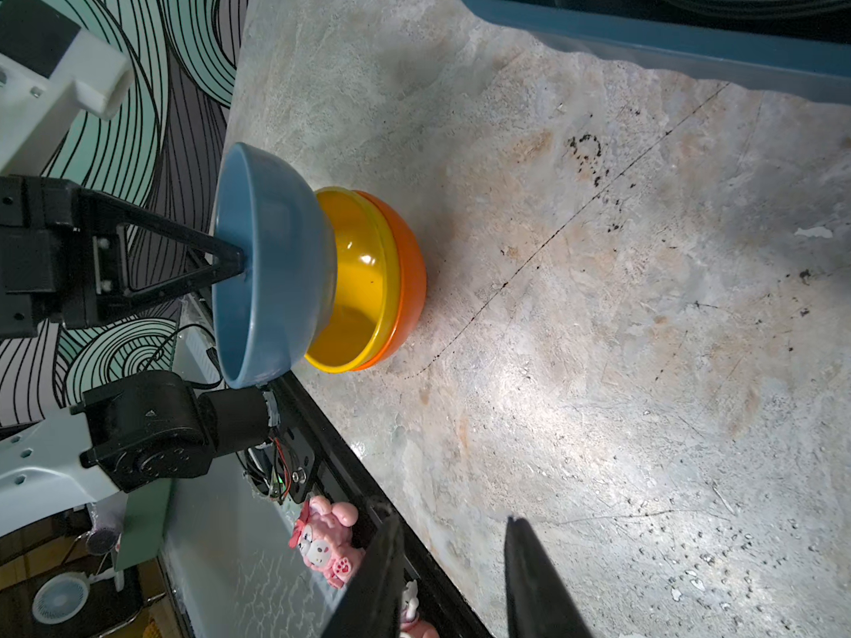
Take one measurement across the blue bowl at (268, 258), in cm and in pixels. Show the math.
Real span ≈ 10.6 cm
Opposite edges: (269, 380), (280, 159)
Span in pixels = √((280 − 269)² + (380 − 159)²) = 221 px
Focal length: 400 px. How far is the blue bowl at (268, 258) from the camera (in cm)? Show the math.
Depth = focal length × real span ÷ span in pixels = 400 × 10.6 ÷ 221 = 19.2 cm
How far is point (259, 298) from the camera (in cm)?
17.8
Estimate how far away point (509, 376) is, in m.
0.25
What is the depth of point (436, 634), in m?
0.27
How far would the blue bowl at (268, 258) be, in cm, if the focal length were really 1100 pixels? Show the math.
Depth = focal length × real span ÷ span in pixels = 1100 × 10.6 ÷ 221 = 52.8 cm
